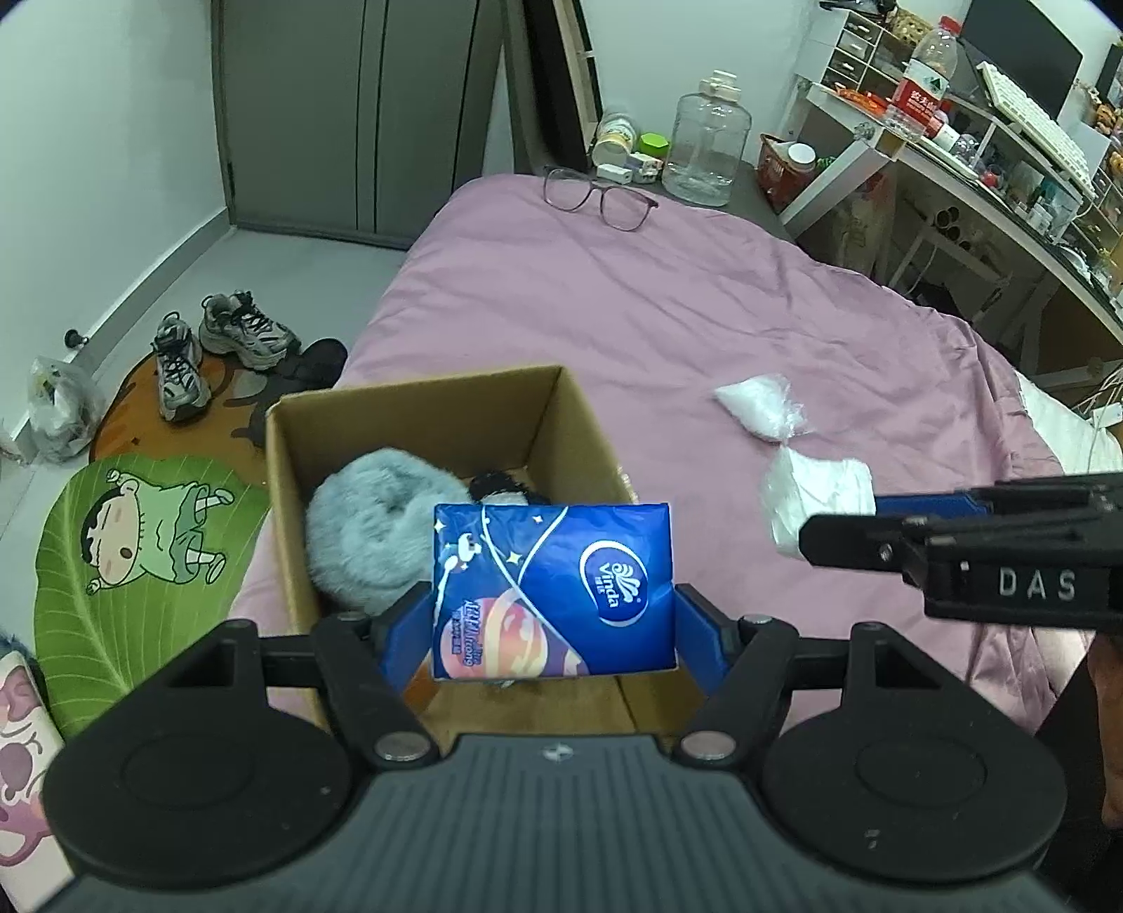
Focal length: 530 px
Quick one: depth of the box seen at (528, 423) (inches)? 11.9 inches.
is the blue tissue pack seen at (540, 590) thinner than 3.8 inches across Yes.
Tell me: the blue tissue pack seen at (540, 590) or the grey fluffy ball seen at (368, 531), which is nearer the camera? The blue tissue pack.
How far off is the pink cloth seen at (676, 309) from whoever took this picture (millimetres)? 485 millimetres.
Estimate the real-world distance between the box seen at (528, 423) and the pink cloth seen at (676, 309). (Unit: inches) 10.2 inches.
